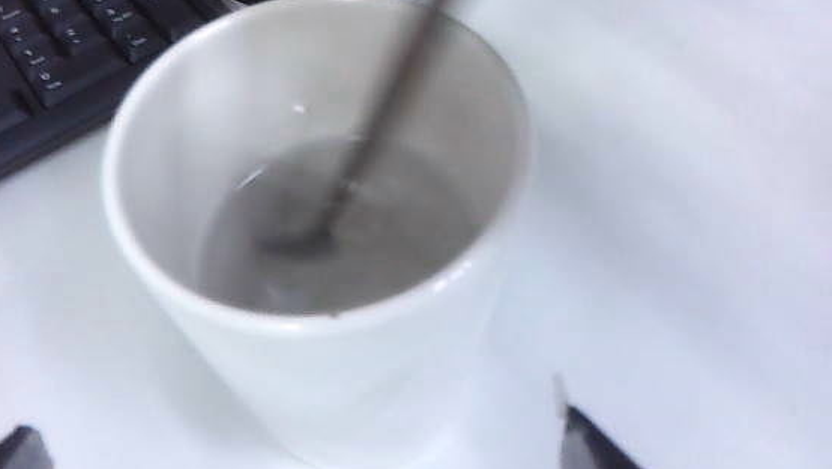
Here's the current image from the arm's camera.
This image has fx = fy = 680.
**With a tolerance of 4 centimeters, is the gripper pointed at the cup located at (356,388)?
[A] Yes [B] No**
A

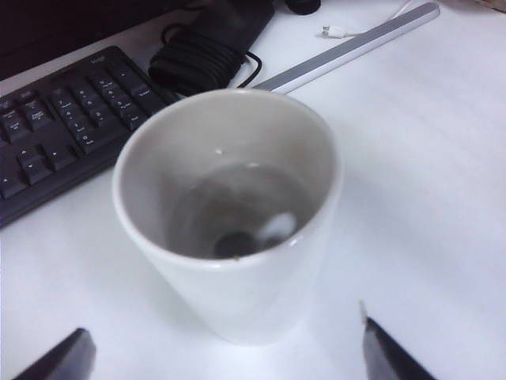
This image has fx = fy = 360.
**With a tolerance of 2 centimeters, is the gripper pointed at the cup located at (227,180)?
[A] Yes [B] No**
A

